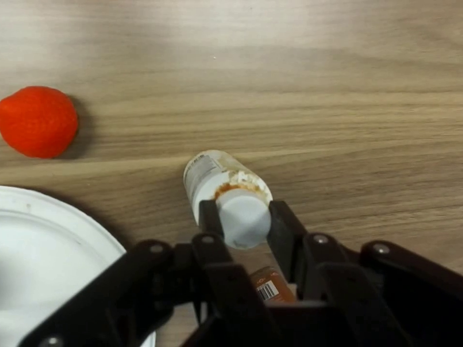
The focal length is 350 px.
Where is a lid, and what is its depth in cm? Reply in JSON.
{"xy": [243, 210], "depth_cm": 16.4}
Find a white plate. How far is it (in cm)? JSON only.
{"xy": [44, 247], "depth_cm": 26.1}
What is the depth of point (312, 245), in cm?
12.3
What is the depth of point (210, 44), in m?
0.237
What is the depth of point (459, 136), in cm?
26.2
